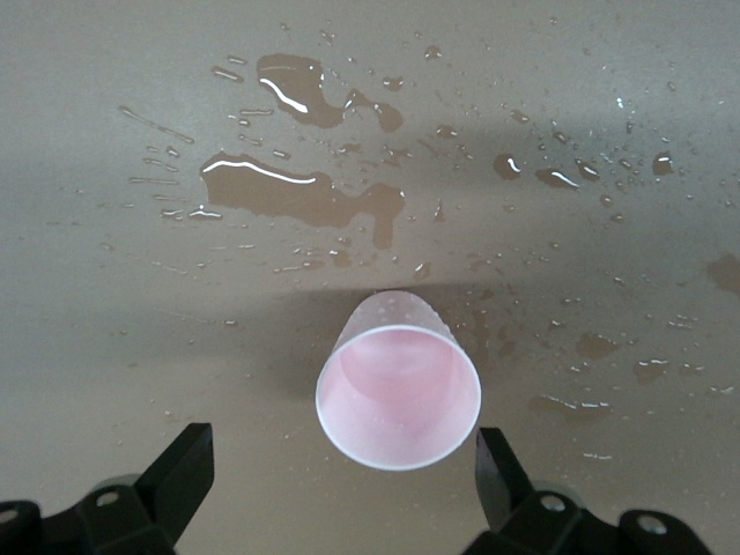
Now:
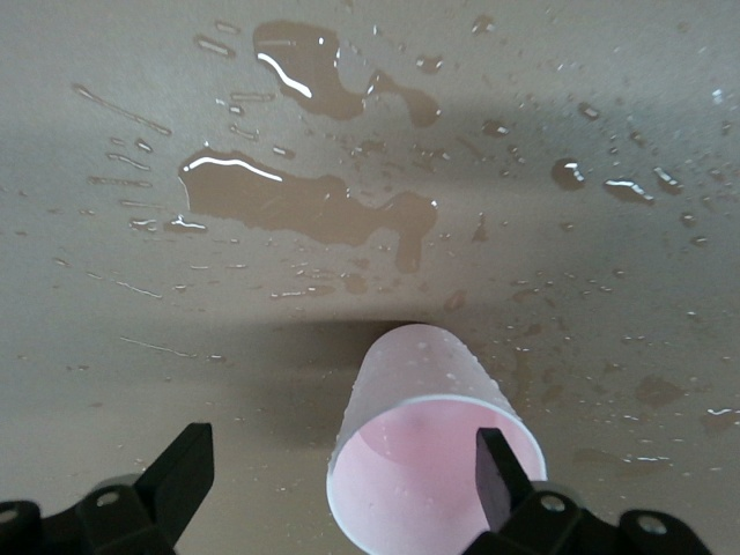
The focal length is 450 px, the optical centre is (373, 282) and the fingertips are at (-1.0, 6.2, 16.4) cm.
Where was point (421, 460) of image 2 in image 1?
[396, 398]
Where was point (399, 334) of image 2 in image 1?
[375, 297]
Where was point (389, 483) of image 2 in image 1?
[367, 412]
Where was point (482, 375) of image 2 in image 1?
[438, 322]
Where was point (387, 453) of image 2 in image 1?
[366, 390]
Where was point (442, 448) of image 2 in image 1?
[413, 389]
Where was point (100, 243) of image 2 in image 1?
[137, 230]
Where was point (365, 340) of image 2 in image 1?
[351, 305]
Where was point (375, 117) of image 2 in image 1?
[352, 125]
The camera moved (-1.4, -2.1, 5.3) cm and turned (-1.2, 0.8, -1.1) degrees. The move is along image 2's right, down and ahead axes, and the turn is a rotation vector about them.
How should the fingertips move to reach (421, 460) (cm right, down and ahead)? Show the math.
Same point in image 1: (396, 398)
Lens distortion: small
Without the rotation = (396, 398) rotated by (1.2, -0.8, 1.1) degrees = (387, 388)
Disparity in y = 388 - 460 = -72 px
Pixels from centre = 388 - 282 = 106 px
Depth = (focal length × move down - pixels from centre × move ahead) / disparity = (450 × (-2.1) - 106 × 5.3) / (-72) = (-945 - 561.8) / (-72) = -1506.8 / (-72) = 20.9 cm
Right of the camera = (x - centre x) × depth / focal length = (421 - 373) × 20.9 / 450 = 2.2 cm
Down from the camera = (y - centre y) × depth / focal length = (460 - 282) × 20.9 / 450 = 8.3 cm
Offset = (right, down, depth) - fingertips = (2.2, 8.3, 20.9) - (-1.0, 6.2, 16.4) = (3.2, 2.1, 4.5) cm
Is that point where the fingertips would close? no
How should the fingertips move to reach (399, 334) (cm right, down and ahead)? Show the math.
Same point in image 1: (375, 297)
Lens distortion: small
Without the rotation = (375, 297) rotated by (1.2, -0.8, 1.1) degrees = (369, 288)
Disparity in y = 288 - 334 = -46 px
Pixels from centre = 288 - 282 = 6 px
Depth = (focal length × move down - pixels from centre × move ahead) / disparity = (450 × (-2.1) - 6 × 5.3) / (-46) = (-945 - 31.8) / (-46) = -976.8 / (-46) = 21.2 cm
Right of the camera = (x - centre x) × depth / focal length = (399 - 373) × 21.2 / 450 = 1.2 cm
Down from the camera = (y - centre y) × depth / focal length = (334 - 282) × 21.2 / 450 = 2.4 cm
Offset = (right, down, depth) - fingertips = (1.2, 2.4, 21.2) - (-1.0, 6.2, 16.4) = (2.2, -3.8, 4.8) cm
Is that point where the fingertips would close? no
